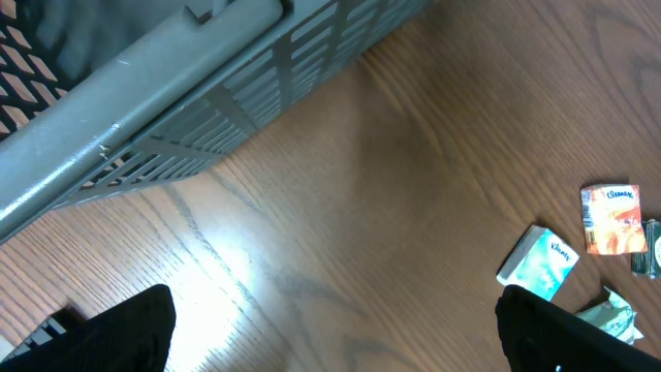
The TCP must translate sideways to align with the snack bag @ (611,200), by 0.297 m to the right.
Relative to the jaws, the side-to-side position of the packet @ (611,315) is 0.299 m to the right.
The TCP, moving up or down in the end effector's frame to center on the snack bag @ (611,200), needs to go 0.097 m down.
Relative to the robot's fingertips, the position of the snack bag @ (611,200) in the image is higher.
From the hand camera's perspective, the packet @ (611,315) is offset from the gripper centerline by 0.209 m down.
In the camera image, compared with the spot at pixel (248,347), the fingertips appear higher.
